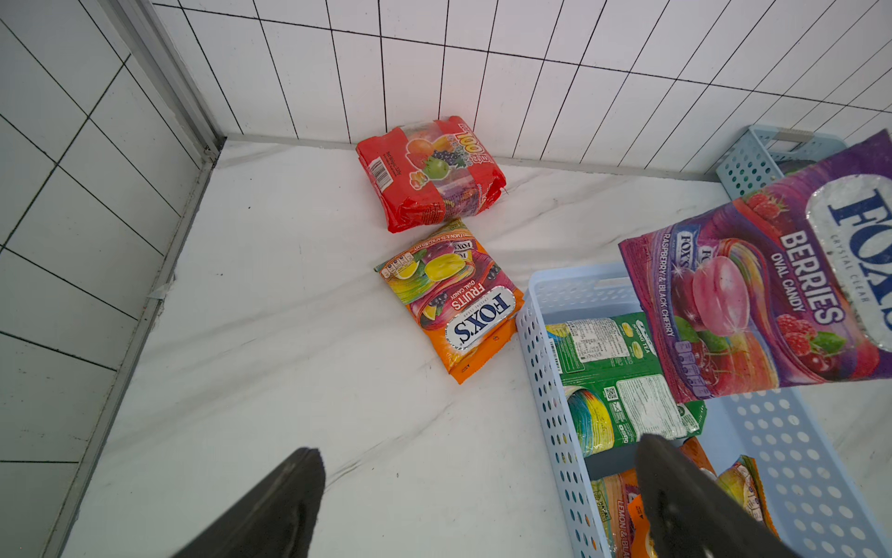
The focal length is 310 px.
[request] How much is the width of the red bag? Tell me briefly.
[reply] The estimated width of the red bag is 15.4 centimeters.
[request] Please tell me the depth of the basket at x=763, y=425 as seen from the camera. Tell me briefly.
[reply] Looking through the camera, the basket at x=763, y=425 is about 33.0 centimeters away.
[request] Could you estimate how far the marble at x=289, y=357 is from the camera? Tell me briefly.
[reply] In camera coordinates, the marble at x=289, y=357 has a depth of 32.5 centimeters.
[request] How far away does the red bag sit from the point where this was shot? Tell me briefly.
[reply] From the lens, the red bag is about 39.4 centimeters away.
